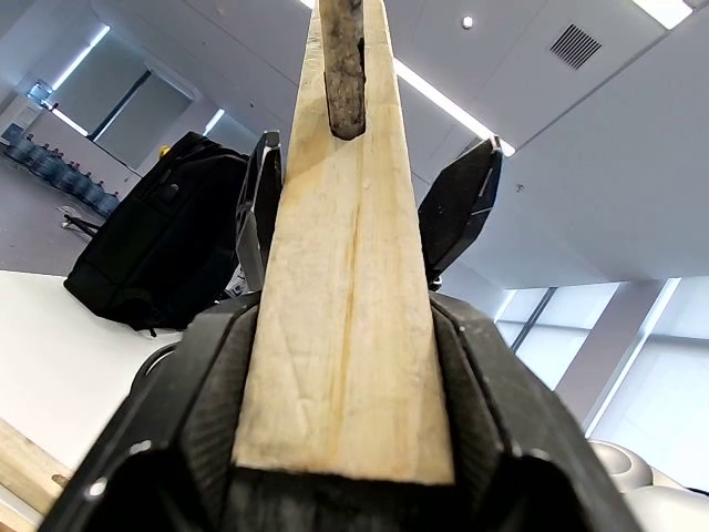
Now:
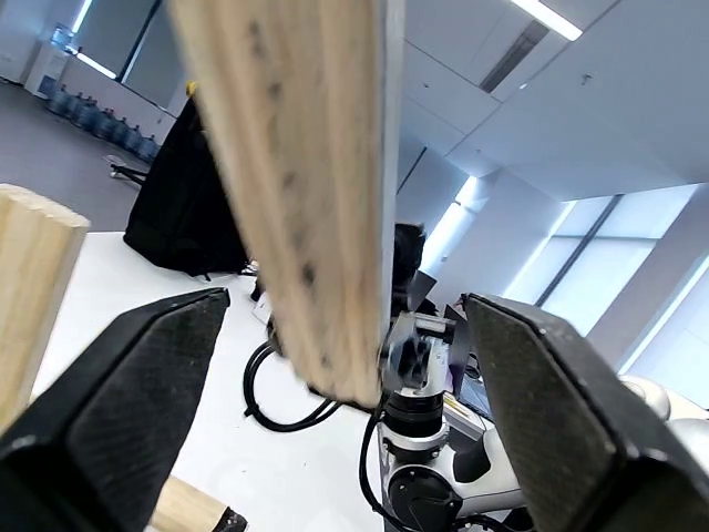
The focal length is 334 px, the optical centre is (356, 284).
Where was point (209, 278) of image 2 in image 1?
[155, 334]
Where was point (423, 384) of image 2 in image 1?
hidden
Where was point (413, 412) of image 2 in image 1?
hidden
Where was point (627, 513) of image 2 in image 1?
on the gripper
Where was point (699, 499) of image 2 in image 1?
on the gripper
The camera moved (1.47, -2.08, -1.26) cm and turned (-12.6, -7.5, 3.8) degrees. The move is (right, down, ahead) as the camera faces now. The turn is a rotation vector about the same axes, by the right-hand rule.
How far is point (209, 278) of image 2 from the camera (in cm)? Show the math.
Match in image 1: (155, 334)
Lens distortion: small
Corrected for the turn = (155, 334) rotated by (12.6, 7.5, -3.8) degrees = (214, 270)
Parallax in y = 270 - 278 = -8 px, too small to triangulate
Depth: about 84.2 cm
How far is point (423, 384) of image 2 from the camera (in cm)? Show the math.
Match in image 1: hidden, so can't triangulate
Depth: about 29.7 cm
